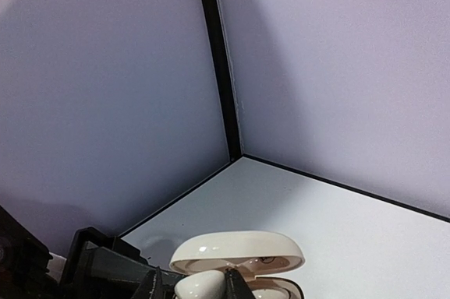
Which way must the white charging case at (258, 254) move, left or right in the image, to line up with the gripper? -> left
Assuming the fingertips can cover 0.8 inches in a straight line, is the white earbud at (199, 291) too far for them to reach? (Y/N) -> N
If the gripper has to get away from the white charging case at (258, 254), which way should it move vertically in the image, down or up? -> down
